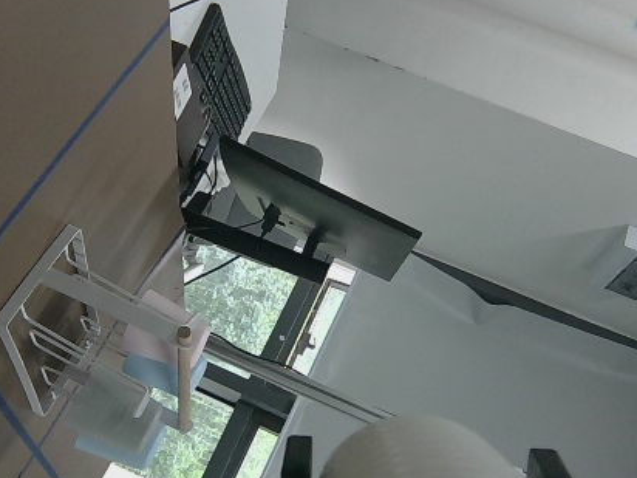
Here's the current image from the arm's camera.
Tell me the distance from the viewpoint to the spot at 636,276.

258.8 cm

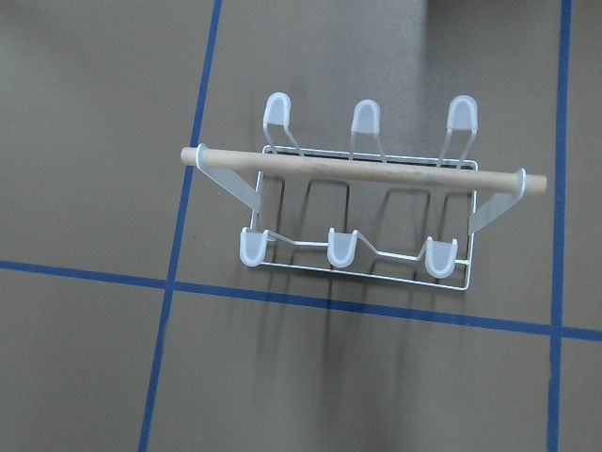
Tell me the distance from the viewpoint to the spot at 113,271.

50.3 cm

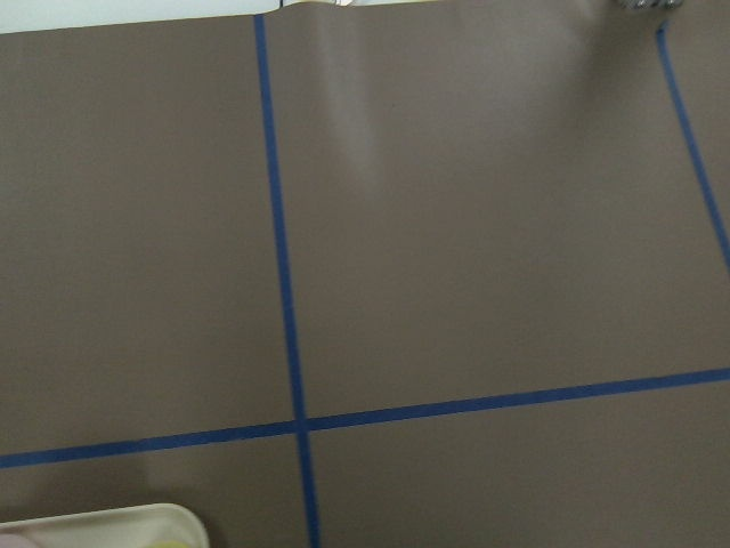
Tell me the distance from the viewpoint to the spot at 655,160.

49.7 cm

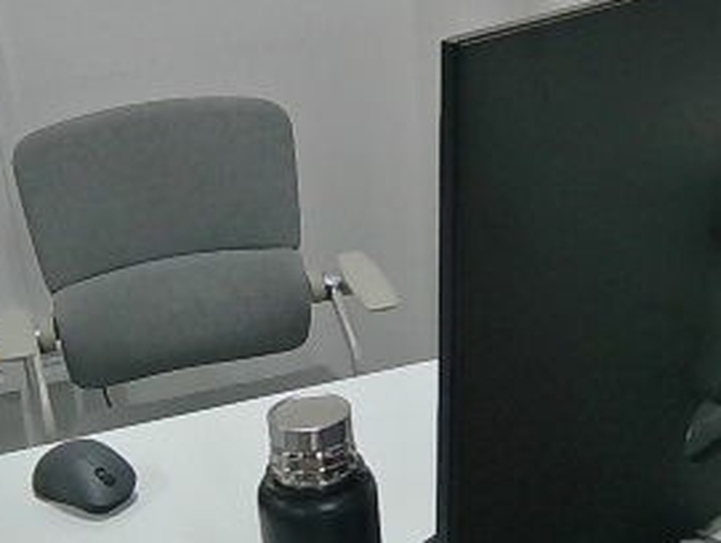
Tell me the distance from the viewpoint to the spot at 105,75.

229.5 cm

